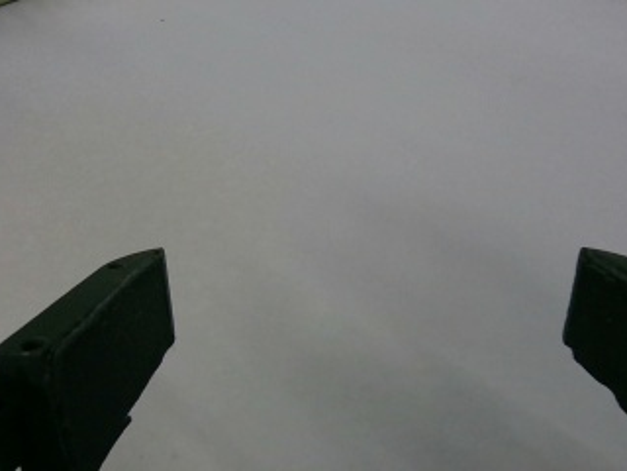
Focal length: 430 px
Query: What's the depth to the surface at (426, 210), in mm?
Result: About 168 mm.
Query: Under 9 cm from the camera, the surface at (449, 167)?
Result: nope
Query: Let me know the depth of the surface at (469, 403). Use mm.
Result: I'd say 119 mm.
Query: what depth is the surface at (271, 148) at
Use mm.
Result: Around 197 mm.
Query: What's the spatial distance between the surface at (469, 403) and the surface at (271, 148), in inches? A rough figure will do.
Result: I'd say 5 in.
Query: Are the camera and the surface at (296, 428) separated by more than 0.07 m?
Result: yep
